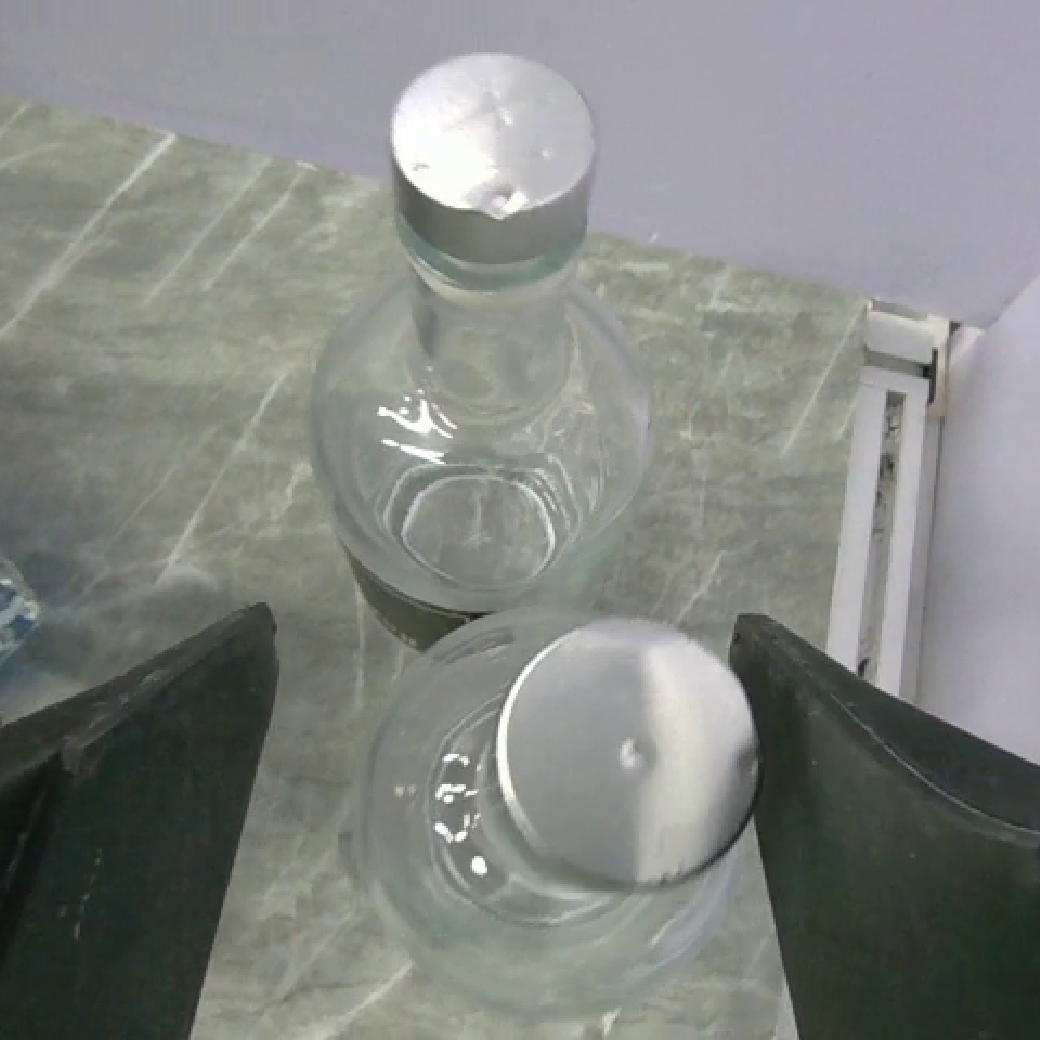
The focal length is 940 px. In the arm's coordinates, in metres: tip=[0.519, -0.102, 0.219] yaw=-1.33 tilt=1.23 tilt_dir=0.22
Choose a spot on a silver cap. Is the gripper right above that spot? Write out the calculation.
Silver cap: at (495, 120)
Spot straight below the gripper: (492, 698)
Error right in the image ~ -0.002 m
Error up in the image ~ 0.075 m
Image right, in the arm's axes = (cos(yaw), sin(yaw)) = (cos(-1.33), sin(-1.33)) = (0.238, -0.971)
Image up, in the arm's axes = (-sin(yaw), cos(yaw)) = (0.971, 0.238)
Move = error right * image right + error up * image up = -0.002 * (0.238, -0.971) + 0.075 * (0.971, 0.238) = (0.072, 0.020) m
Target = tip + move = (0.519, -0.102) + (0.072, 0.020) = (0.591, -0.082) m
Distance to move = sqrt(0.072**2 + 0.020**2) = 0.075 m
Lined up (within 0.02 m)? 0.075 >= 0.02, so no
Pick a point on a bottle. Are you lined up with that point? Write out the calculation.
Bottle: at (482, 399)
Spot straight below the gripper: (492, 698)
Error right in the image ~ -0.004 m
Error up in the image ~ 0.064 m
Image right, in the arm's axes = (cos(yaw), sin(yaw)) = (cos(-1.33), sin(-1.33)) = (0.238, -0.971)
Image up, in the arm's axes = (-sin(yaw), cos(yaw)) = (0.971, 0.238)
Move = error right * image right + error up * image up = -0.004 * (0.238, -0.971) + 0.064 * (0.971, 0.238) = (0.061, 0.019) m
Target = tip + move = (0.519, -0.102) + (0.061, 0.019) = (0.580, -0.083) m
Distance to move = sqrt(0.061**2 + 0.019**2) = 0.064 m
Lined up (within 0.02 m)? 0.064 >= 0.02, so no
